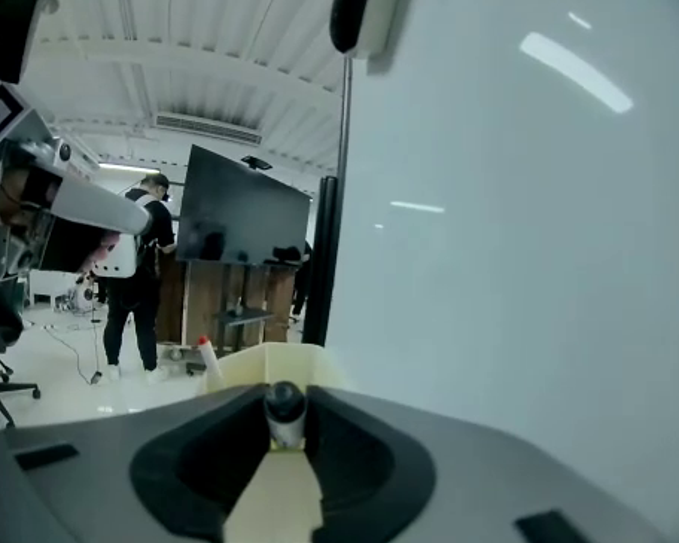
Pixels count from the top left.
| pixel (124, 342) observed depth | 1.60 m. |
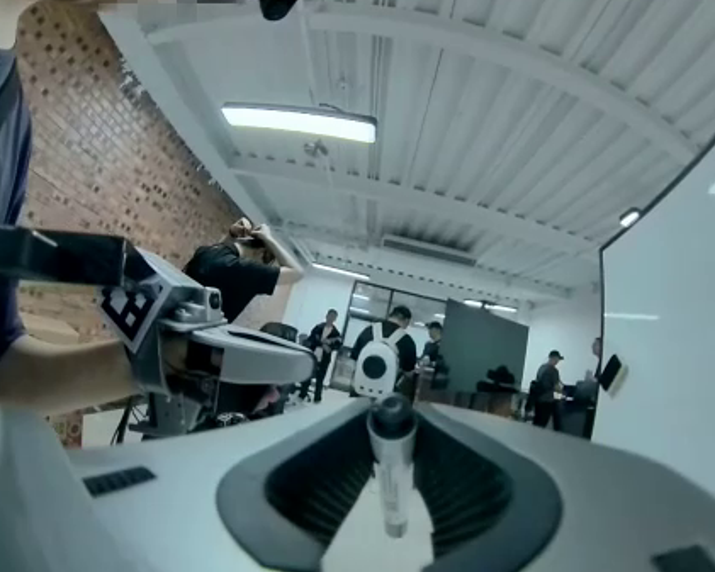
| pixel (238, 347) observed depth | 0.20 m. |
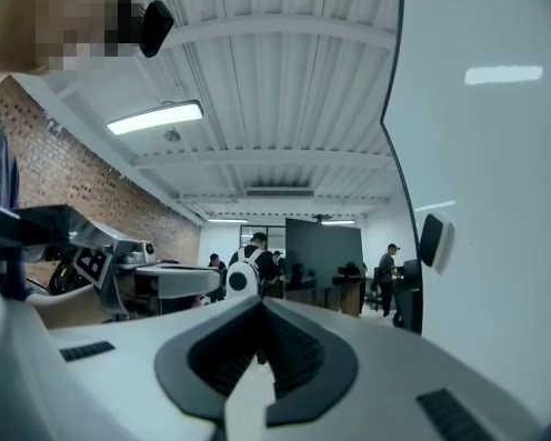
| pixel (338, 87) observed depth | 1.45 m. |
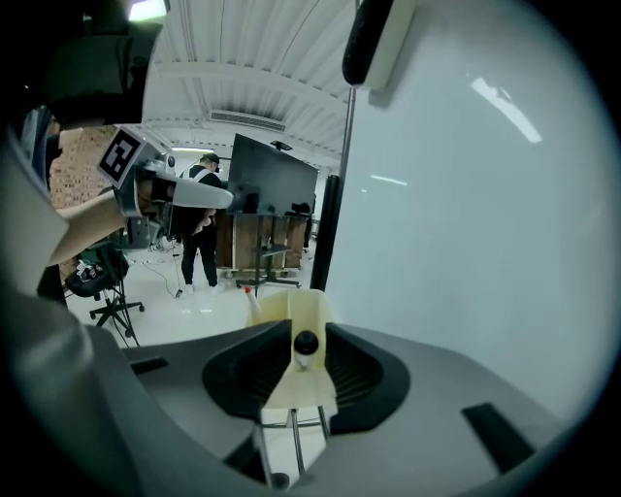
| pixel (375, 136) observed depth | 0.11 m. |
